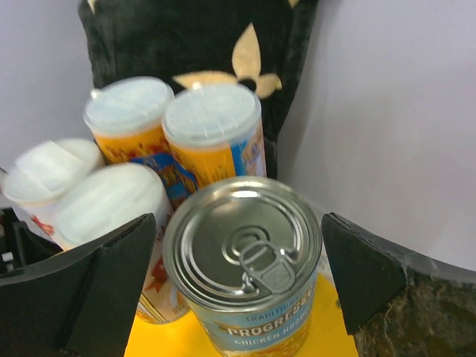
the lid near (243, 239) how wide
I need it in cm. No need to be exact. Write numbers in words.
Eight centimetres

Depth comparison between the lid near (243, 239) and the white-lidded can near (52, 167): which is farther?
The white-lidded can

